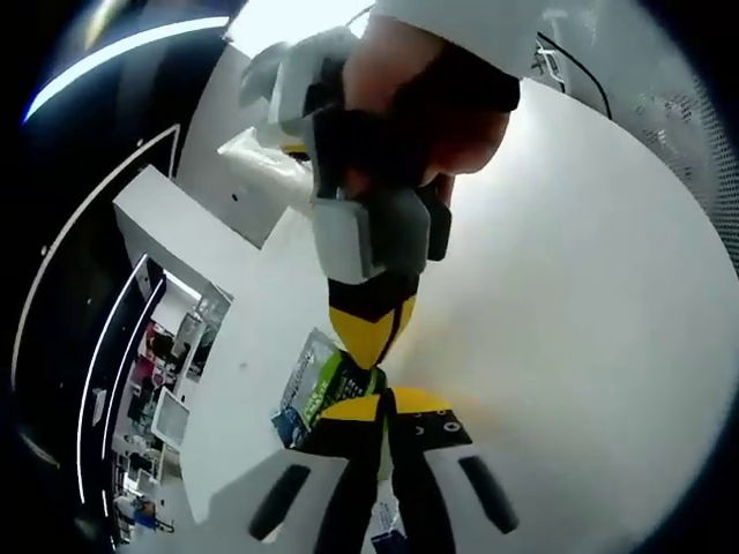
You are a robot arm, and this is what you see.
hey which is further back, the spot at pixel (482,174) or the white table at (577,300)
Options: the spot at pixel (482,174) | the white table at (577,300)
the spot at pixel (482,174)
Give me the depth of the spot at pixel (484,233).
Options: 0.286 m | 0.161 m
0.161 m
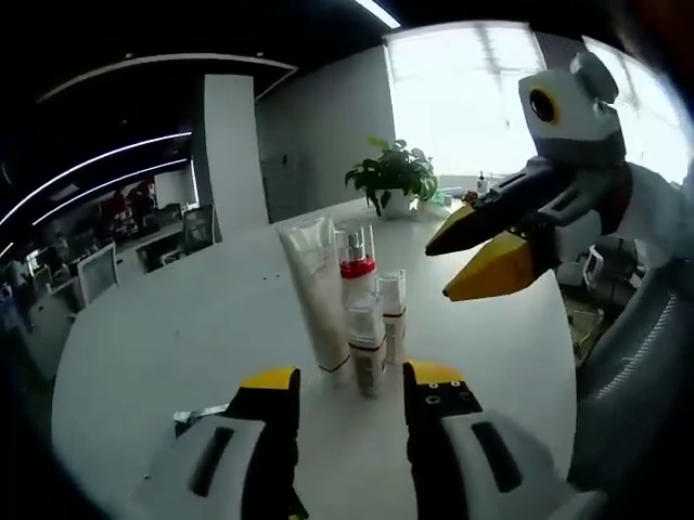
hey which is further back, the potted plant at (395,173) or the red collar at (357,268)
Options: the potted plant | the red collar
the potted plant
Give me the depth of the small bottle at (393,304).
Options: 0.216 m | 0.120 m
0.216 m
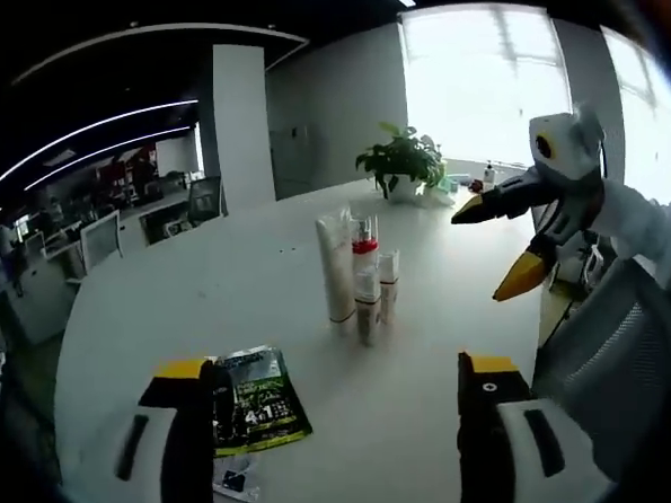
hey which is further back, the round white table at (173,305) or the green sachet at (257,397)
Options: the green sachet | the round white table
the round white table
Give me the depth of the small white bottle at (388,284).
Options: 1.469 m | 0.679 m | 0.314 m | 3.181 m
0.314 m
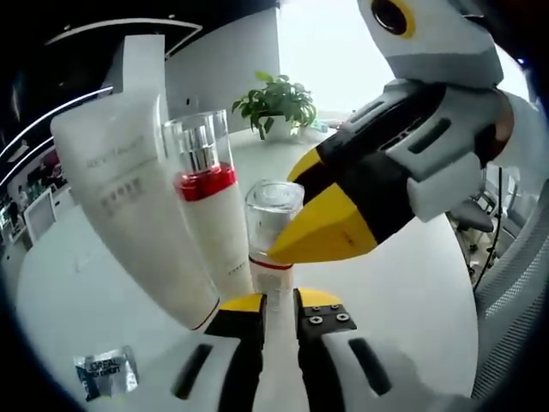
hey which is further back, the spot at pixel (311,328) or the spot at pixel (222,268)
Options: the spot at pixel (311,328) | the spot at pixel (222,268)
the spot at pixel (222,268)
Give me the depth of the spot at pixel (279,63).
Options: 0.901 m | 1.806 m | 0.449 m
1.806 m
